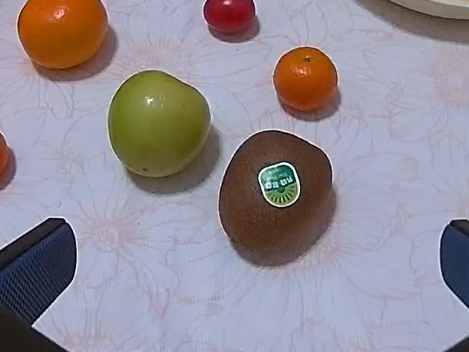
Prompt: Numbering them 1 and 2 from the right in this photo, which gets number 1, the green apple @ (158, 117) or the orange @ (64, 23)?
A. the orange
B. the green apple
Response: B

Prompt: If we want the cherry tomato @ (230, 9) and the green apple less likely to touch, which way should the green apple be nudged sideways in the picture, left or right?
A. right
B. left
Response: B

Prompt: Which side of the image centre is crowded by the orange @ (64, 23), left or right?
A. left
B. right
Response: A

